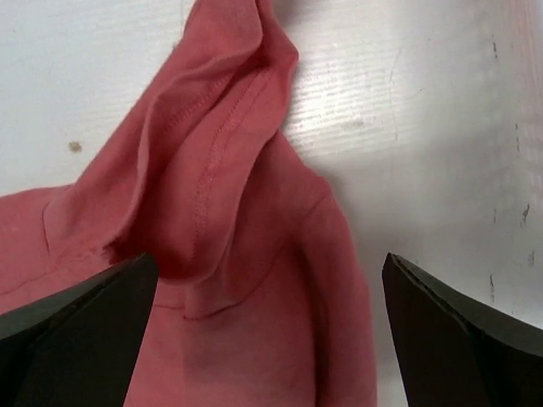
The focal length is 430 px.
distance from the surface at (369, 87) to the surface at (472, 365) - 15.6 cm
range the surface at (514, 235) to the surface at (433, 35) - 10.7 cm
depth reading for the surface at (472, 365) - 7.8 cm
